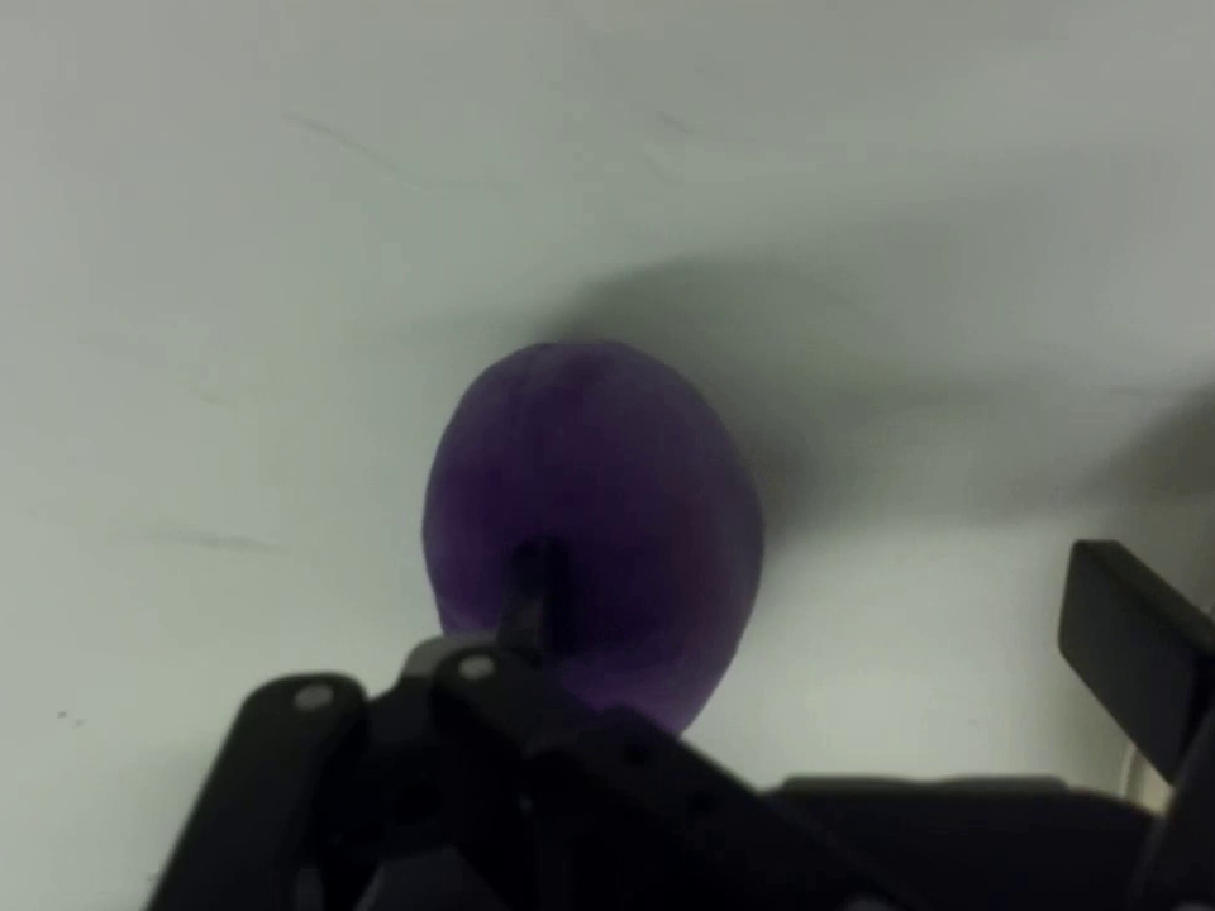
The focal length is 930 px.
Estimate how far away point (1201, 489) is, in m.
0.19
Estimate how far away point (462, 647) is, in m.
0.12
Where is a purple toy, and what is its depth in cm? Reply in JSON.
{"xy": [587, 459], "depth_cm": 15.8}
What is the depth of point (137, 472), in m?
0.24
